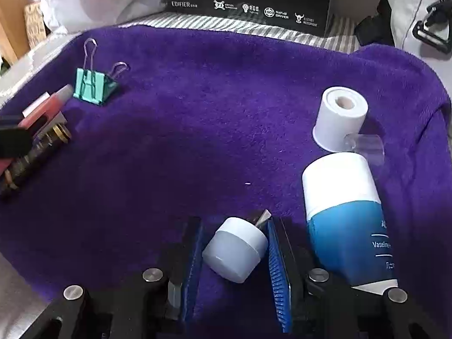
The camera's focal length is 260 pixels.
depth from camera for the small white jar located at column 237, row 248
0.104 m or so.

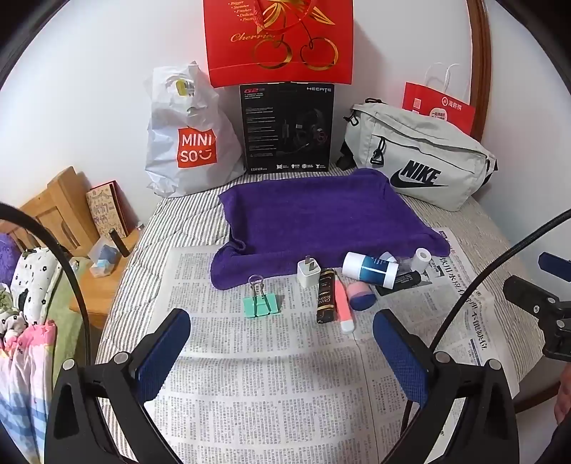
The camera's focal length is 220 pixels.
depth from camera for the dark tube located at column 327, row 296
0.272 m or so.

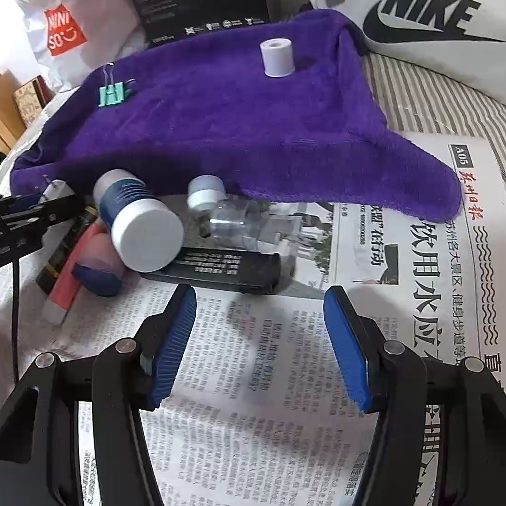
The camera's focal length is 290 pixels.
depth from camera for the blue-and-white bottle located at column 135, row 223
0.126 m or so.

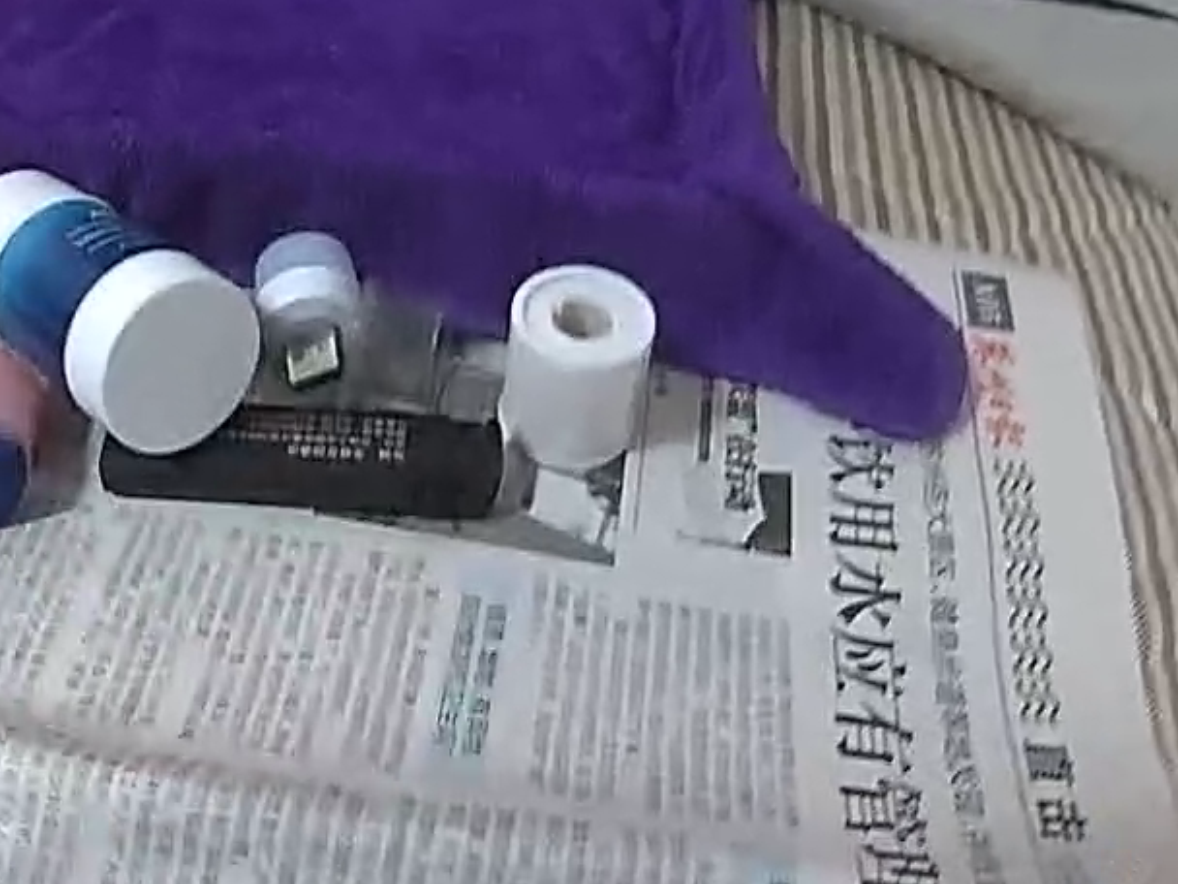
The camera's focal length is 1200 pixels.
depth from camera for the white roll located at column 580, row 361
0.227 m or so.

